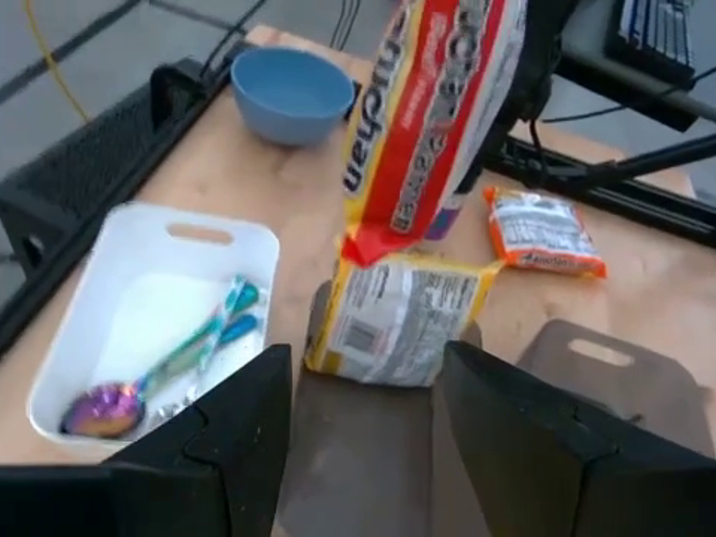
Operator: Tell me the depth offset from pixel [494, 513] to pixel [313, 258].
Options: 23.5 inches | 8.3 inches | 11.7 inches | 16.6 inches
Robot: 16.6 inches
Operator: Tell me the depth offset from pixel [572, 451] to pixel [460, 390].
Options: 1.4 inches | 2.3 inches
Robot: 1.4 inches
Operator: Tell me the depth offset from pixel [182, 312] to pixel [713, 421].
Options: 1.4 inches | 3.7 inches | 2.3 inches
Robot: 3.7 inches
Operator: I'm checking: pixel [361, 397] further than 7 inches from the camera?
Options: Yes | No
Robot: Yes
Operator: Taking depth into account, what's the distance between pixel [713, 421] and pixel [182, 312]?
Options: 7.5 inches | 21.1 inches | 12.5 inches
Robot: 21.1 inches
